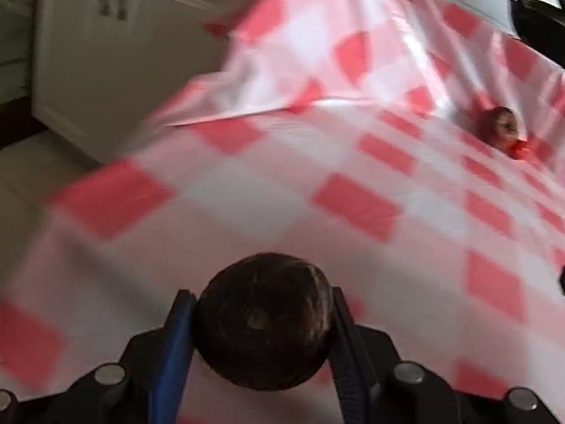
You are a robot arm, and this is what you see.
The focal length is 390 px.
[request] If this photo were printed on thin paper, held up to a light and viewed from the back, on which side would the black pan at <550, 28> be: left or right?
A. right B. left
[reply] B
[request] Which side of centre, right or left, is the only one the part of the black pan at <550, 28> is absent from?
A. right B. left
[reply] B
